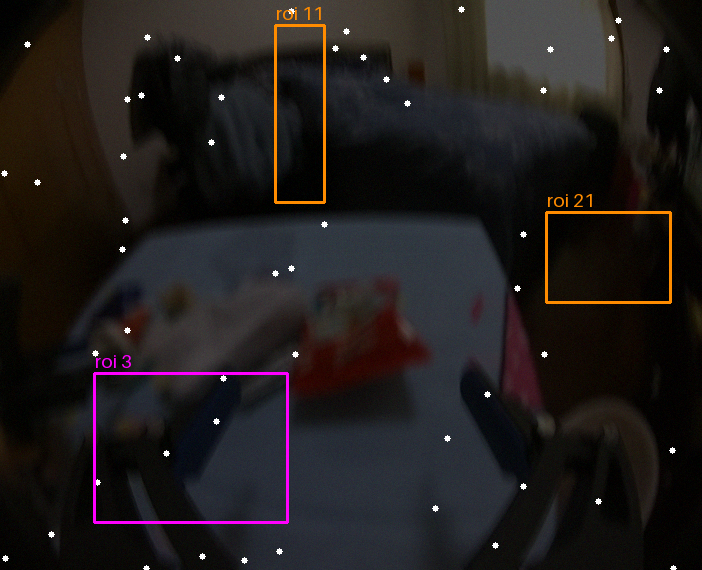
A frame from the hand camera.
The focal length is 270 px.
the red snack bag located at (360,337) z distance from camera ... 0.164 m
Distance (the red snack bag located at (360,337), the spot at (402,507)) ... 0.108 m
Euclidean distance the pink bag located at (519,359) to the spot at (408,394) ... 0.092 m
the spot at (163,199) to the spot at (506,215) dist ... 2.209 m
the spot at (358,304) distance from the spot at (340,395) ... 0.064 m
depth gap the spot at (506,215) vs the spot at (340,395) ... 0.252 m
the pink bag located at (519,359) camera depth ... 0.172 m
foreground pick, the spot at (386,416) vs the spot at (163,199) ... the spot at (386,416)
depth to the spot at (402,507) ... 0.115 m
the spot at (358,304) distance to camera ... 0.190 m
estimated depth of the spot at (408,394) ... 0.168 m
